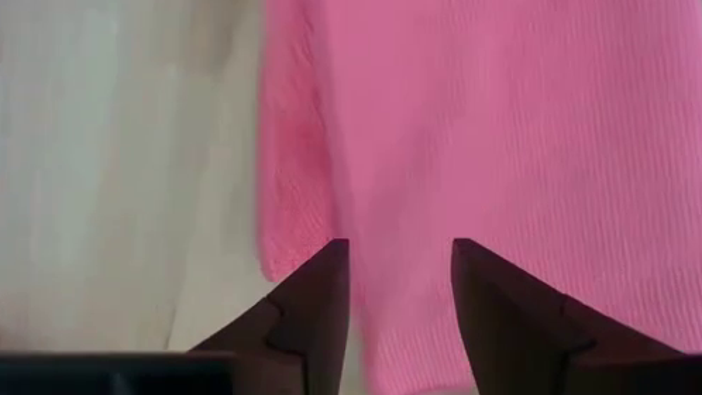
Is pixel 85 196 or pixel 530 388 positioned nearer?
pixel 530 388

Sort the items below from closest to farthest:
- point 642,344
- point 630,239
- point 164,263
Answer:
1. point 642,344
2. point 630,239
3. point 164,263

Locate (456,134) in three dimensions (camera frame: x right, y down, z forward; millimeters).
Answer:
(37, -22, 160)

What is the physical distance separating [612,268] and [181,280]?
0.161 m

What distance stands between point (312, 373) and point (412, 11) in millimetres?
132

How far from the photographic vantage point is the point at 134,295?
0.188m

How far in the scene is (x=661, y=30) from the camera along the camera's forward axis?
14.5cm

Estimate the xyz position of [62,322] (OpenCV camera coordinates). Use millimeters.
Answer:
(-118, 51, 193)

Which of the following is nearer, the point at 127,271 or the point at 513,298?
the point at 513,298

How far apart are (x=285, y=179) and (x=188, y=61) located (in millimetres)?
59

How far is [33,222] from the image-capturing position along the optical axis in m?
0.190

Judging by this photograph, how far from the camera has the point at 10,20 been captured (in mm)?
183

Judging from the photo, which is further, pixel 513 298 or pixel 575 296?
pixel 575 296

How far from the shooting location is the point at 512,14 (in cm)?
15.5

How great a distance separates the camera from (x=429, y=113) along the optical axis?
16.0 cm

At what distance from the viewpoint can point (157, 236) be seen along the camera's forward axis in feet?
0.604

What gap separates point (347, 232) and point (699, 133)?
124 millimetres

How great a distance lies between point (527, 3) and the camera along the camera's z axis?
15.4cm

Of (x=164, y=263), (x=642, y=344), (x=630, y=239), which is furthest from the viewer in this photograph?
(x=164, y=263)

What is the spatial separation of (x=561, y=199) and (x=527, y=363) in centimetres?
10.4

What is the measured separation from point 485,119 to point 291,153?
2.85 inches

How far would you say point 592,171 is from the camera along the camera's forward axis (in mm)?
155

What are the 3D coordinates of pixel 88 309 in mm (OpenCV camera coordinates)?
(-107, 45, 191)
